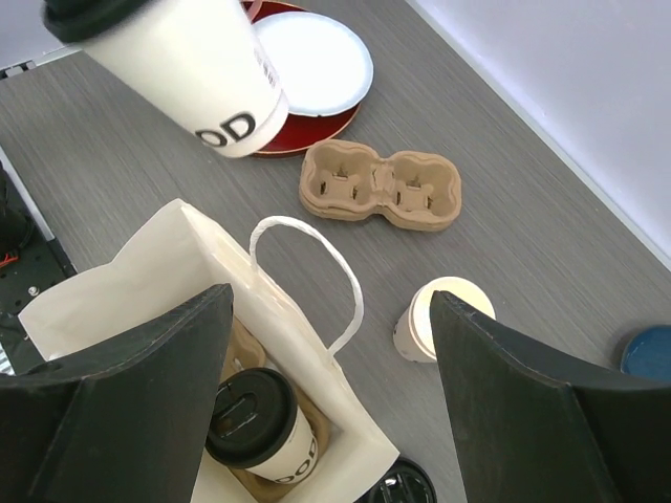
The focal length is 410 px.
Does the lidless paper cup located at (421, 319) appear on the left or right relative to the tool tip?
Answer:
Right.
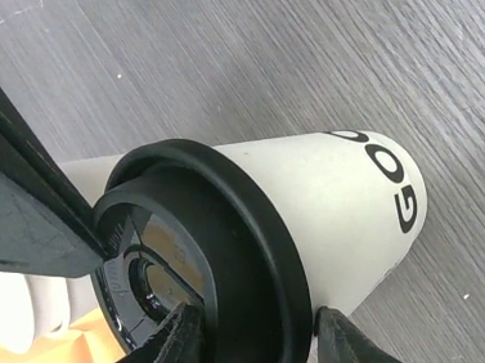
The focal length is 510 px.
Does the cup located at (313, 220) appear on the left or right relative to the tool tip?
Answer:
Right.
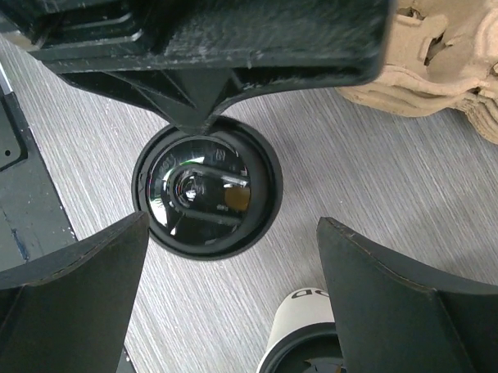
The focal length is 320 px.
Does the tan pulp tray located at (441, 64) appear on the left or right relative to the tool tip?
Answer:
Right.
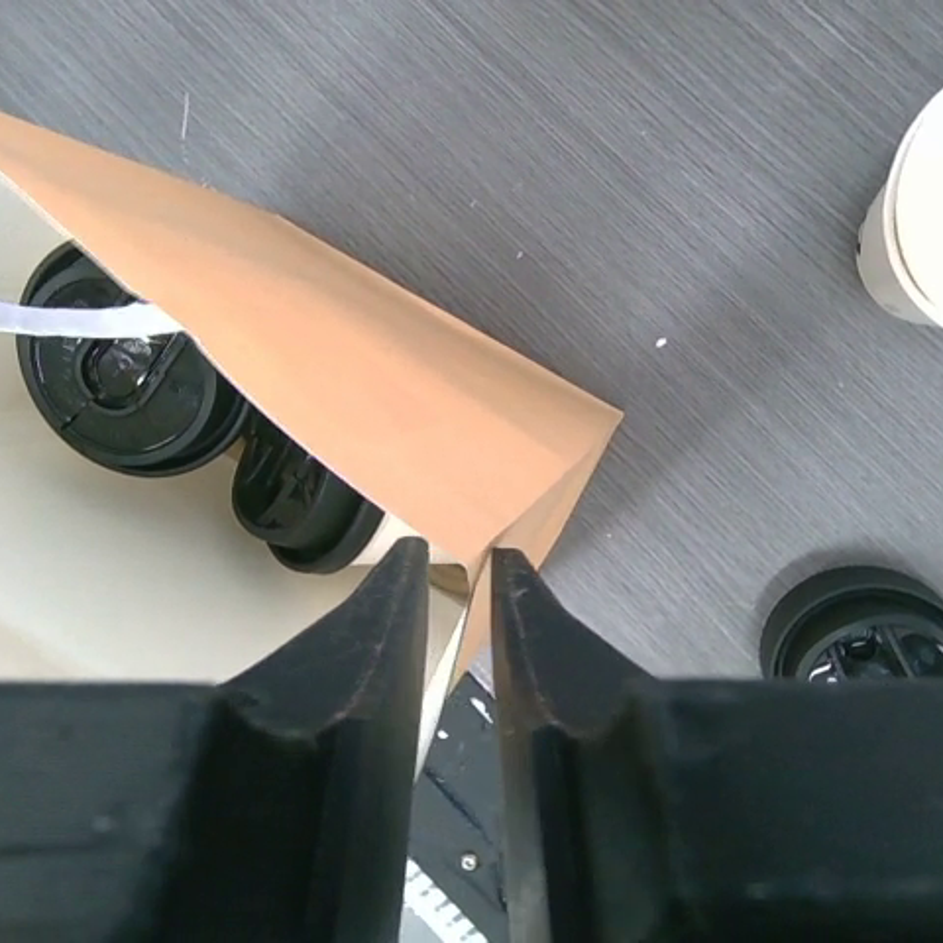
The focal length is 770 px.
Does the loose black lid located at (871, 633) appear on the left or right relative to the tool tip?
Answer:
Right.
